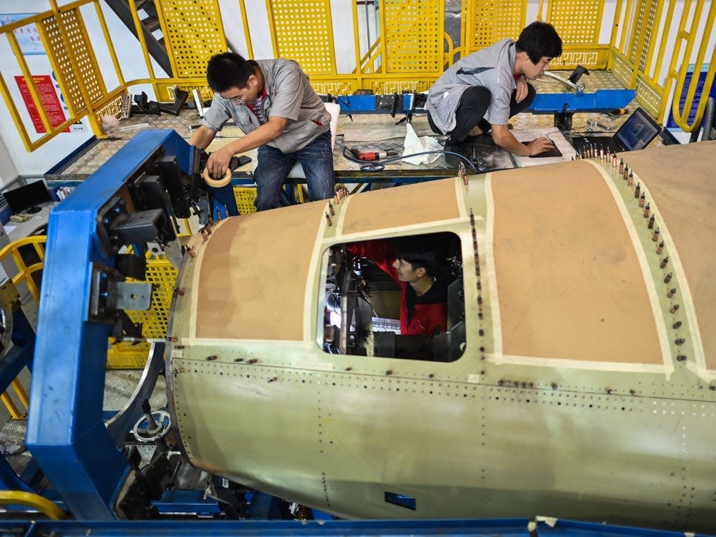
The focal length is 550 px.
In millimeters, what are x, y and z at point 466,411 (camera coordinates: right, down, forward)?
(478, 630, 2416)

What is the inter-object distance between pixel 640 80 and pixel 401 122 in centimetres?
294

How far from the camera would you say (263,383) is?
2615 millimetres

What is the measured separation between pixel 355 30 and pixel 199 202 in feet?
12.5

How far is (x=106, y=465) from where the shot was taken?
2.61m

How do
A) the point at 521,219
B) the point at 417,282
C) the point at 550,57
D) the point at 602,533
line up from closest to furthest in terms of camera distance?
the point at 602,533
the point at 521,219
the point at 417,282
the point at 550,57

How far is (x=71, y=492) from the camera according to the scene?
8.39ft

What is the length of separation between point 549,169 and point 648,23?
4738mm

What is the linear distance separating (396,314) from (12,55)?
9.26 metres

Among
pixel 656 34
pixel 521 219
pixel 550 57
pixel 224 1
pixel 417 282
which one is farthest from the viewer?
pixel 224 1

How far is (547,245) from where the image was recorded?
2.60 m

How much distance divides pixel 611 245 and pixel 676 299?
1.18ft

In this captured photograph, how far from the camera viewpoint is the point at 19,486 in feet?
10.4

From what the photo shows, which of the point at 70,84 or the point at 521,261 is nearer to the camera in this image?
the point at 521,261

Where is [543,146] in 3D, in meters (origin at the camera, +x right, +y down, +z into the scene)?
(1.84, -1.21, 5.42)

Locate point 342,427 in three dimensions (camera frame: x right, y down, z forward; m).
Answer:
(-0.07, 0.75, 2.57)

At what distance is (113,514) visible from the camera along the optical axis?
103 inches

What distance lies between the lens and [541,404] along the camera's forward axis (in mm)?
2354

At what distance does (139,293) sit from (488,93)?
148 inches

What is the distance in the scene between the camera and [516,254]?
8.45 feet

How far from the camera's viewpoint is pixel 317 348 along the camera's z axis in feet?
8.50

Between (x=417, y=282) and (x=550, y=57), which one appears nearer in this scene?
(x=417, y=282)

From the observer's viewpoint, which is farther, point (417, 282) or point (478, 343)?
point (417, 282)
